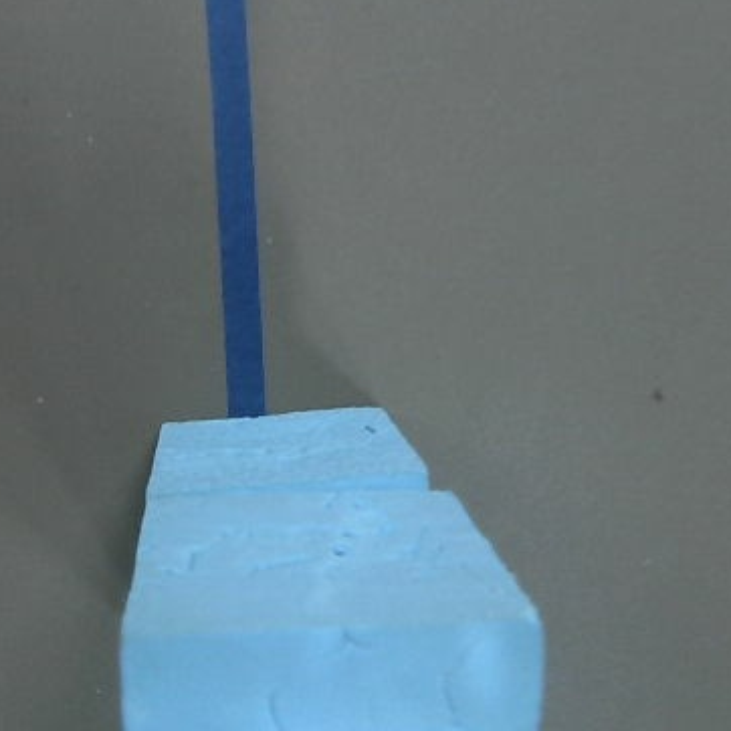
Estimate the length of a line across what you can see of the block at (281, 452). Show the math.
Physical size: about 5.5 cm
Edge pixels: (156, 458), (410, 446)
Size in the image = sqrt((410 - 156)^2 + (458 - 446)^2) = 254 px
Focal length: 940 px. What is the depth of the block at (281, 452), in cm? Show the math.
Depth = focal length * physical size / size in the image = 940 * 5.5 / 254 = 20.4 cm
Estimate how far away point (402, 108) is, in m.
0.240
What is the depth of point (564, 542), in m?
0.253
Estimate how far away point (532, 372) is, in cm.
24.8
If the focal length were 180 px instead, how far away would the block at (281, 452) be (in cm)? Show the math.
Depth = focal length * physical size / size in the image = 180 * 5.5 / 254 = 3.9 cm
